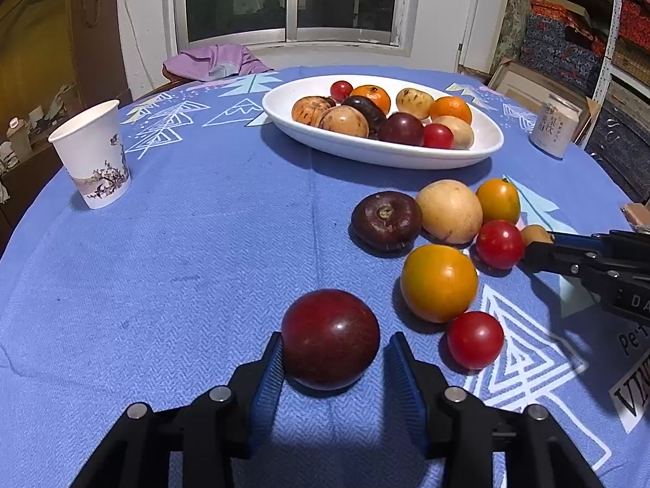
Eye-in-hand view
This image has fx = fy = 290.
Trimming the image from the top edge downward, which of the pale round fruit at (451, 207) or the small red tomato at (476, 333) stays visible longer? The small red tomato
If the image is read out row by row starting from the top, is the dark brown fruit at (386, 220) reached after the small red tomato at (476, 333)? No
